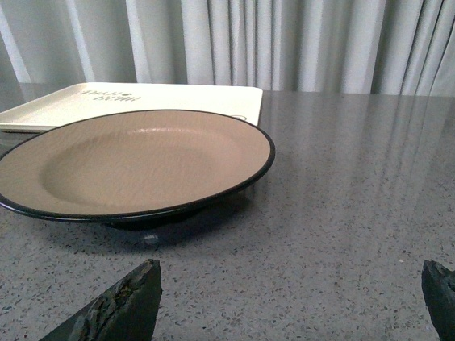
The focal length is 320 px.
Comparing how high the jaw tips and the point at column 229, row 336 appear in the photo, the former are higher.
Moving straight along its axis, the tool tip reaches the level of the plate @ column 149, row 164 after 20.7 cm.
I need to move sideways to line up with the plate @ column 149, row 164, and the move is 11.4 cm to the left.
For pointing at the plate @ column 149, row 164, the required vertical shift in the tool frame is down.
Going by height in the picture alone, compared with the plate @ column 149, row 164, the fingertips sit lower.
